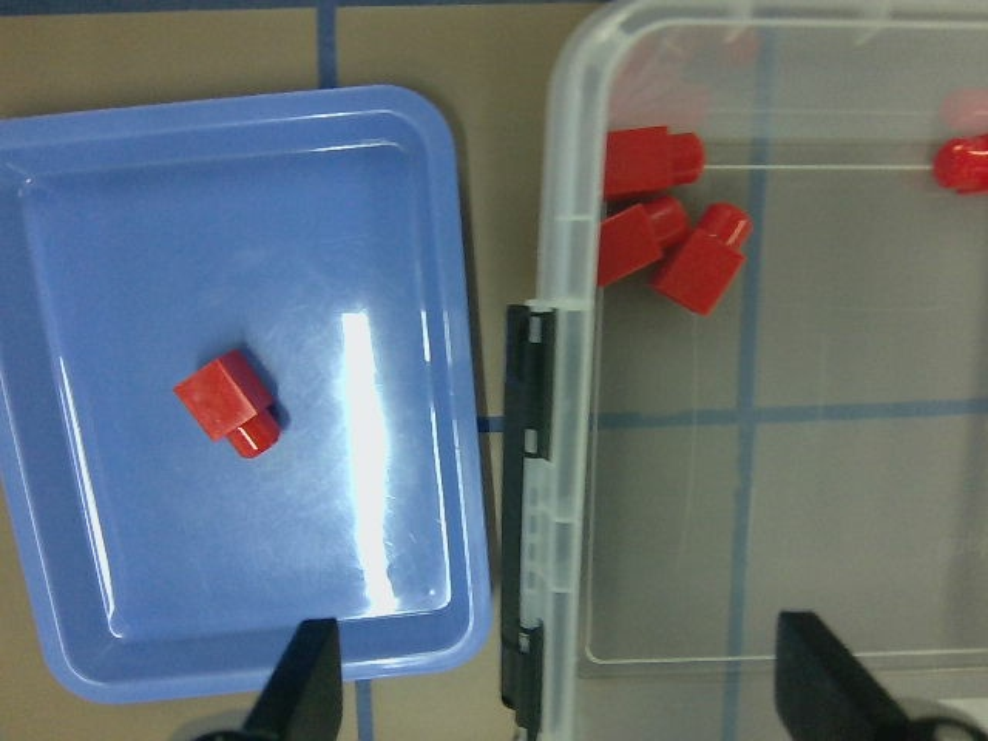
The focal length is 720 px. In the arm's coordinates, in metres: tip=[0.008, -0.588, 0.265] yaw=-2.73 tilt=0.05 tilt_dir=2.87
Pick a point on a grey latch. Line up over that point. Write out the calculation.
Grey latch: at (517, 459)
Spot straight below the gripper: (521, 485)
Offset right in the picture ≈ 0.000 m
Offset up in the picture ≈ 0.009 m
Picture right, in the arm's axes = (cos(yaw), sin(yaw)) = (cos(-2.73), sin(-2.73)) = (-0.916, -0.400)
Picture up, in the arm's axes = (-sin(yaw), cos(yaw)) = (0.400, -0.916)
Move = offset right × picture right + offset up × picture up = 0.000 × (-0.916, -0.400) + 0.009 × (0.400, -0.916) = (0.004, -0.008) m
Target = tip + move = (0.008, -0.588) + (0.004, -0.008) = (0.012, -0.596) m
Length of the move = √(0.004² + (-0.008)²) = 0.009 m
Lined up already (within 0.02 m)? 0.009 < 0.02, so yes
